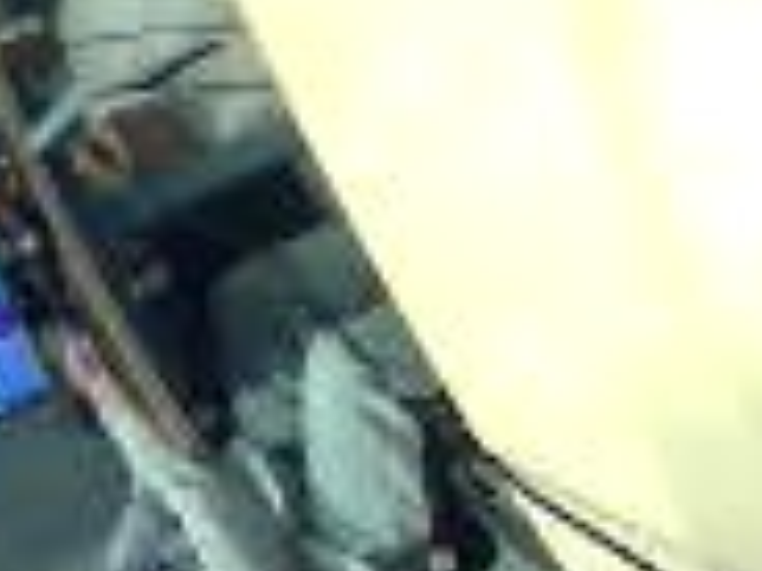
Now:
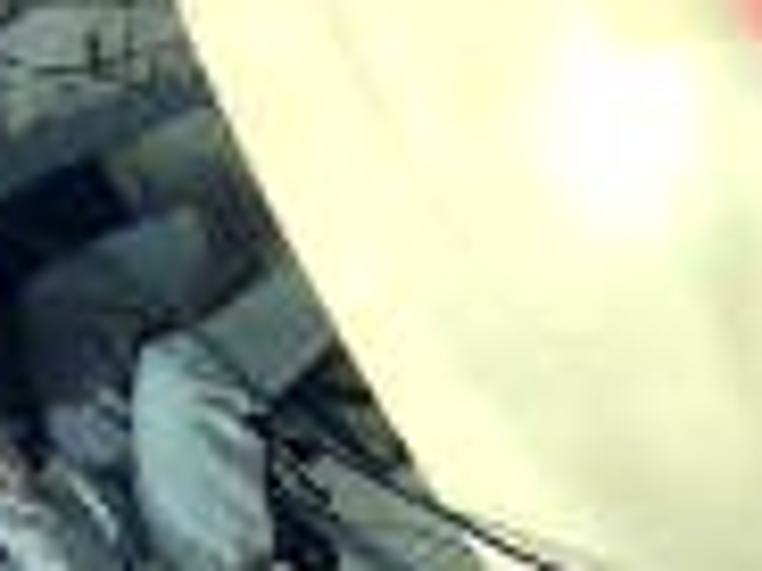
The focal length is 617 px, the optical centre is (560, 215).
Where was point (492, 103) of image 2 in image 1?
[432, 11]
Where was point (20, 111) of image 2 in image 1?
[227, 136]
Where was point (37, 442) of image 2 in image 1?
[224, 424]
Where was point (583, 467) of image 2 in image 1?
[586, 404]
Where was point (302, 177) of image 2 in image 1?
[326, 115]
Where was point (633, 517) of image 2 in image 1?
[645, 468]
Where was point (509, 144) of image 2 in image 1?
[451, 48]
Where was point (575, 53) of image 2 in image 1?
out of view
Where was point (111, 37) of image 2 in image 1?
hidden
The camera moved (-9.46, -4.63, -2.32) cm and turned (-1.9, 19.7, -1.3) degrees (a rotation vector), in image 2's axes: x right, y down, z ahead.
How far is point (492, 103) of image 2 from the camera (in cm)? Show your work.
Same point in image 1: (432, 11)
Lens distortion: too large to triangulate
Depth ≈ 21.5 cm
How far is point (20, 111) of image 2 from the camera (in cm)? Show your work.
Same point in image 1: (227, 136)
Lens distortion: too large to triangulate
Depth ≈ 136.5 cm
